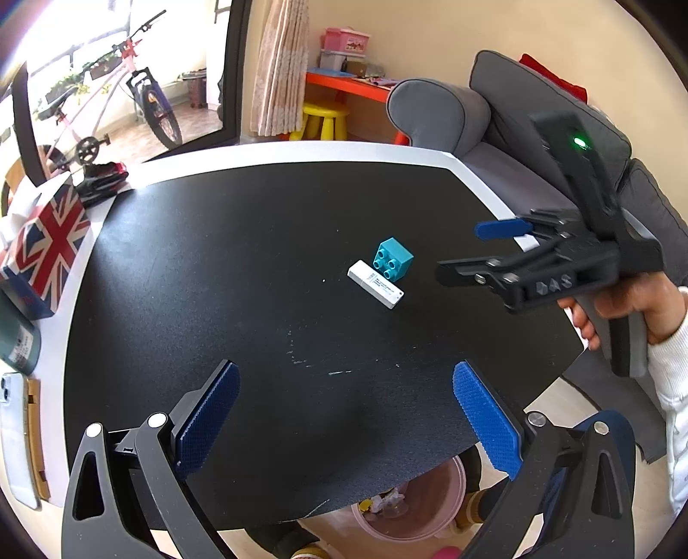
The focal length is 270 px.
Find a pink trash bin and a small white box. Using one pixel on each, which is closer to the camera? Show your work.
Pink trash bin: pixel (433, 496), depth ≈ 40.6 cm
Small white box: pixel (383, 290), depth ≈ 25.3 cm
Comparison: 25.3 < 40.6
Closer to the camera: small white box
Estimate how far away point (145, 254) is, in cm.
23.5
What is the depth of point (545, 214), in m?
0.184
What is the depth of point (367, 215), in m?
0.336
